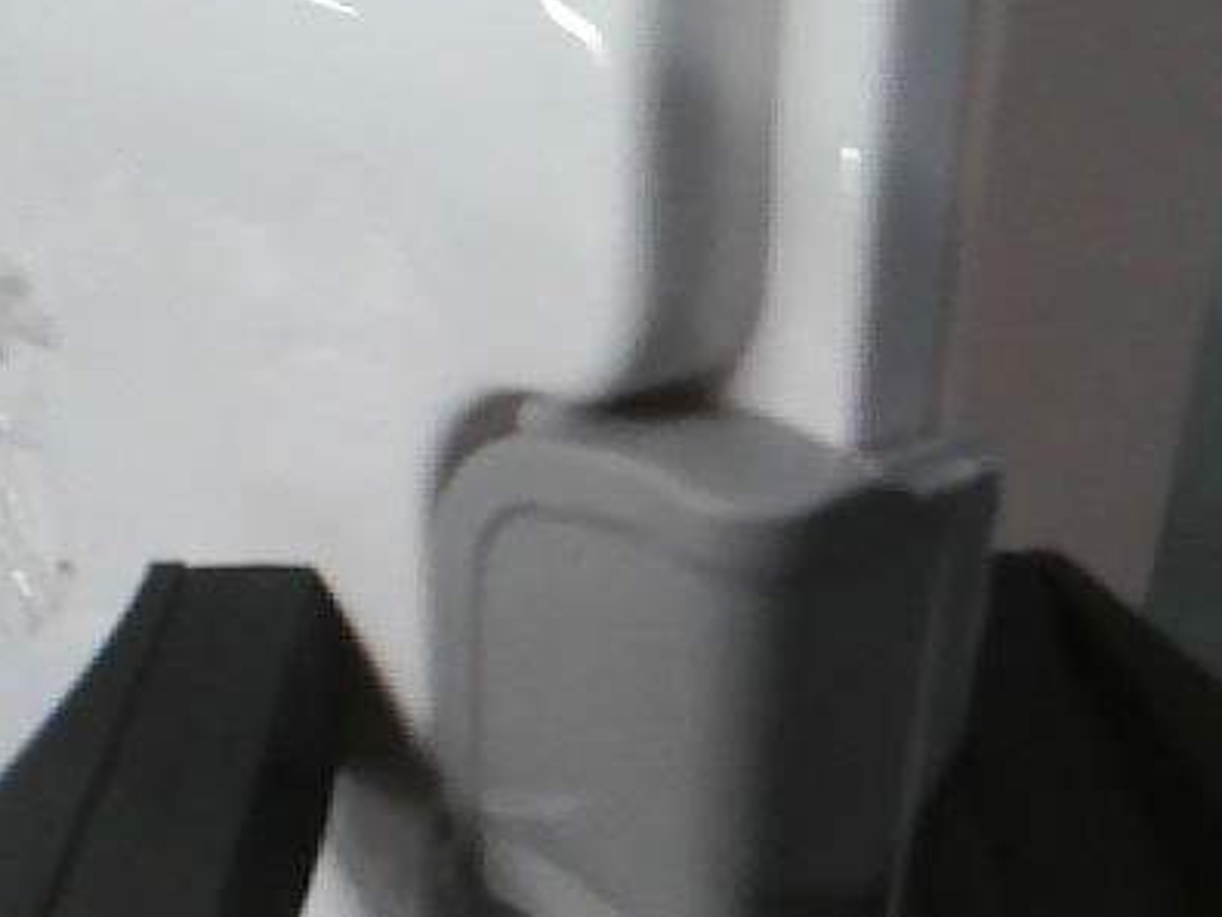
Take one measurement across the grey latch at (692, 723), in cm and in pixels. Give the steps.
Physical size ≈ 3.2 cm
Opposite edges: (439, 719), (954, 729)
Size in the image = √((954 - 439)² + (729 - 719)²) = 515 px
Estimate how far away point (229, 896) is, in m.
0.075
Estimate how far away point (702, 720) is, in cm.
8.1
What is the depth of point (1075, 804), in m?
0.083
